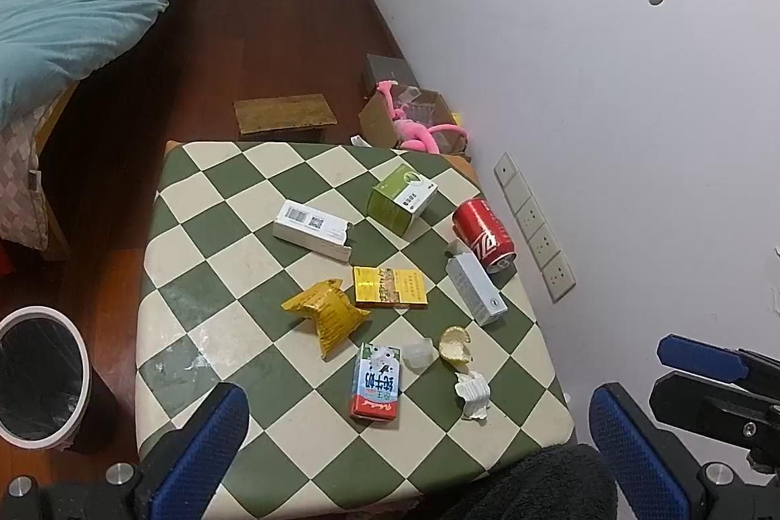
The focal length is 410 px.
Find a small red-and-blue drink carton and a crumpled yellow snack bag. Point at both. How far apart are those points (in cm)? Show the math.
Small red-and-blue drink carton: pixel (377, 382), depth ≈ 46.9 cm
Crumpled yellow snack bag: pixel (331, 313), depth ≈ 48.4 cm
Gap across the image ≈ 9.7 cm
Depth gap = 48.4 - 46.9 = 1.5 cm
Straight-line distance = √(gap across the image² + depth gap²) = √(9.7² + 1.5²) = 9.8 cm
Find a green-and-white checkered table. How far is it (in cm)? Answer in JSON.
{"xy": [198, 239], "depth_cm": 52.5}
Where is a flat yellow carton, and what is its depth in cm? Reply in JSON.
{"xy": [391, 288], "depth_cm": 57.5}
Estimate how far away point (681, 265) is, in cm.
68.1
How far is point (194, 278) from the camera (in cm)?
49.2
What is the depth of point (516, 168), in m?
1.120
